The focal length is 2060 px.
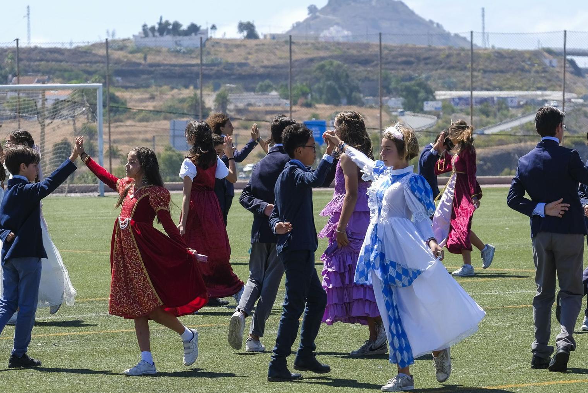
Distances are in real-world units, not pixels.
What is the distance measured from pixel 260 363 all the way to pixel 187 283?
0.91 metres

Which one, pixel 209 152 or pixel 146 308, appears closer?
pixel 146 308

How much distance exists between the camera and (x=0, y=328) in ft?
50.9

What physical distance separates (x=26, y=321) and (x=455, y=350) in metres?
3.43

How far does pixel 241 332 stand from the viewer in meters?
16.0

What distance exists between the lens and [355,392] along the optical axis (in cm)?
1352

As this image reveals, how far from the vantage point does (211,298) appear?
21391mm

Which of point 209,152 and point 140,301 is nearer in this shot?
point 140,301

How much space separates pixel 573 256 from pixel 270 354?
3064mm

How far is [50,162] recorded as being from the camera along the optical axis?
64684 millimetres

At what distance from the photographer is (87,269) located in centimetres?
2816

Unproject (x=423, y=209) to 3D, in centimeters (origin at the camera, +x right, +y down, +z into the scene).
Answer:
(86, 9, 1373)

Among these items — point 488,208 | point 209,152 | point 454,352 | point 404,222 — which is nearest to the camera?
point 404,222

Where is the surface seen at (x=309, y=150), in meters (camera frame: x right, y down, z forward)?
(0.11, -0.33, 14.67)

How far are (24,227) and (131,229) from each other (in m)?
1.02

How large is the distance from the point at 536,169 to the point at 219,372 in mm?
2726

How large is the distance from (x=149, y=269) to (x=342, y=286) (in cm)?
198

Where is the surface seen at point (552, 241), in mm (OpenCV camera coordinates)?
(1816, 316, 14479)

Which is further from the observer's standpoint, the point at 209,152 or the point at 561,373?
the point at 209,152

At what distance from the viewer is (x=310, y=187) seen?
46.8 feet

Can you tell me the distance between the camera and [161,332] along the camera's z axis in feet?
61.4

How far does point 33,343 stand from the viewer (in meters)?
17.7

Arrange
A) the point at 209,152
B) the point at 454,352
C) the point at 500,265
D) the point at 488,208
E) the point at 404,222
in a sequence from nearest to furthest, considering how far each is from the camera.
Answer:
1. the point at 404,222
2. the point at 454,352
3. the point at 209,152
4. the point at 500,265
5. the point at 488,208
